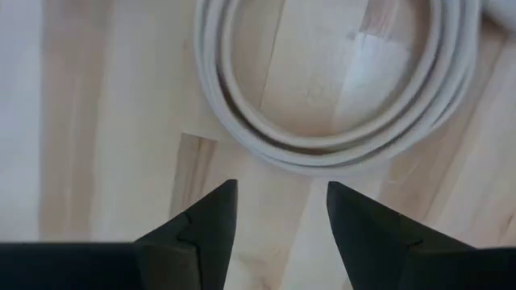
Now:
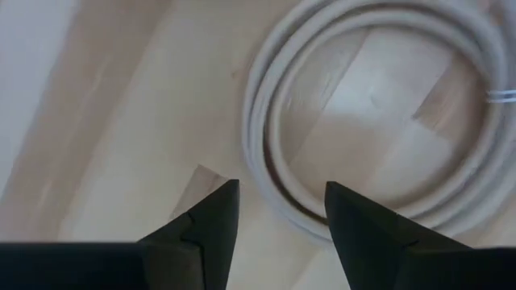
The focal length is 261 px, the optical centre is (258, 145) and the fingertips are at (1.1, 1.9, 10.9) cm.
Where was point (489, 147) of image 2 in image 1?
[438, 38]
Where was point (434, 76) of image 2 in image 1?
out of view
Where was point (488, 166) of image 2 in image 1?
[443, 56]
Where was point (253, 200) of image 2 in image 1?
[233, 150]
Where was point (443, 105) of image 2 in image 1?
[386, 9]
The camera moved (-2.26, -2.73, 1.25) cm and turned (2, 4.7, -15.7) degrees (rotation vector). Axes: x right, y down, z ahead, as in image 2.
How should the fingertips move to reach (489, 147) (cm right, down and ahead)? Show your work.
Same point in image 1: (438, 38)
Lens distortion: small
Corrected for the turn = (438, 38) rotated by (-2, -4.7, 15.7) degrees = (426, 100)
Disparity in x = 426 - 489 = -63 px
Pixels from centre = 426 - 258 = 168 px
Depth = (focal length * move right - pixels from centre * move ahead) / disparity = (261 * (-2.26) - 168 * 1.25) / (-63) = (-589.86 - 210) / (-63) = -799.86 / (-63) = 12.7 cm
Right of the camera: about 11.5 cm
Down from the camera: about 0.1 cm
From the fingertips = (right, down, depth) - fingertips = (11.5, 0.1, 12.7) - (1.1, 1.9, 10.9) = (10.4, -1.8, 1.8) cm
Between the fingers? no
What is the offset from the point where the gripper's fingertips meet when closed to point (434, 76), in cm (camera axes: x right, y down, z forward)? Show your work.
Same point in image 1: out of view, so can't triangulate
Depth by eye: about 12.9 cm
Right of the camera = (x - centre x) * depth / focal length = (434 - 258) * 12.9 / 261 = 8.7 cm
Down from the camera = (y - centre y) * depth / focal length = (76 - 145) * 12.9 / 261 = -3.4 cm
From the fingertips = (right, down, depth) - fingertips = (8.7, -3.4, 12.9) - (1.1, 1.9, 10.9) = (7.6, -5.3, 2.0) cm
Between the fingers? no
